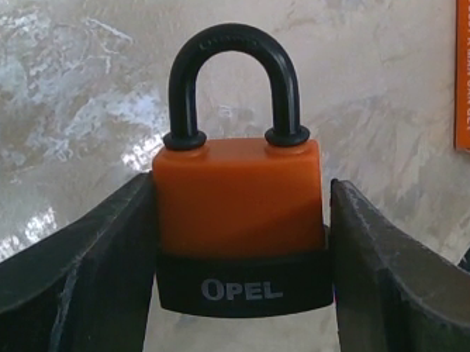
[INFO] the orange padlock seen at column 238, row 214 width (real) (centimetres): 4.0
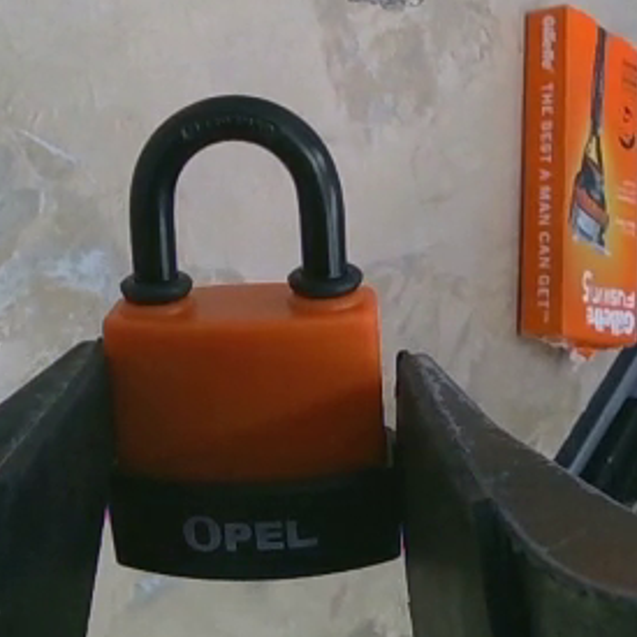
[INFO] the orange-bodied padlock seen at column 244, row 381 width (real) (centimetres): 4.1
